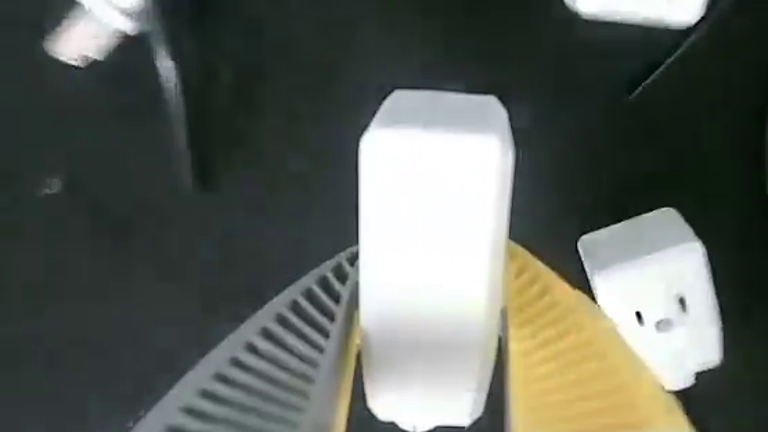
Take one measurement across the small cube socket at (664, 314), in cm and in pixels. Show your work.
Real size ~ 5.2 cm
Edge pixels: (631, 219), (689, 385)
Apparent size = sqrt((689 - 631)**2 + (385 - 219)**2) = 176 px
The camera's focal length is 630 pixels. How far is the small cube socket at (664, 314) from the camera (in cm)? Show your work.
Depth = focal length * real size / apparent size = 630 * 5.2 / 176 = 18.6 cm
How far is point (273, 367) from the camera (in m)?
0.092
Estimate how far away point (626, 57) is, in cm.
16.9
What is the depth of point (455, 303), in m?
0.102
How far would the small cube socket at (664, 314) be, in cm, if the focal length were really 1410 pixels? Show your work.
Depth = focal length * real size / apparent size = 1410 * 5.2 / 176 = 41.7 cm
